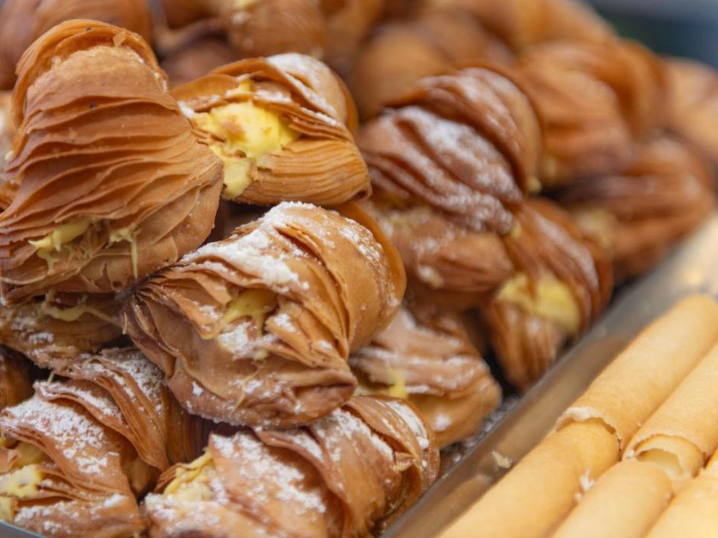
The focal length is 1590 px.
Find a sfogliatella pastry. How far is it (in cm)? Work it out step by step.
Position in the image: (302, 478)
Edge pixels: (145, 510), (435, 449)
Size in pixels = √((435 − 145)² + (510 − 449)²) = 296 px
True size ≈ 6.5 cm
Depth = focal length × true size / size in pixels = 1590 × 6.5 / 296 = 34.9 cm
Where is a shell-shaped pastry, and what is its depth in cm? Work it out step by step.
Position in the image: (268, 315)
Edge pixels: (158, 362), (398, 260)
Size in pixels = √((398 − 158)² + (362 − 260)²) = 261 px
True size ≈ 5.8 cm
Depth = focal length × true size / size in pixels = 1590 × 5.8 / 261 = 35.3 cm
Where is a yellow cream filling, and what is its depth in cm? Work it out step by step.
Position in the image: (243, 138)
Edge pixels: (235, 198), (248, 81)
Size in pixels = √((248 − 235)² + (198 − 81)²) = 118 px
True size ≈ 2.8 cm
Depth = focal length × true size / size in pixels = 1590 × 2.8 / 118 = 37.7 cm
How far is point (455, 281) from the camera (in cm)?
41.8
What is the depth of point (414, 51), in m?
0.492
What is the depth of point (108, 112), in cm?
35.1
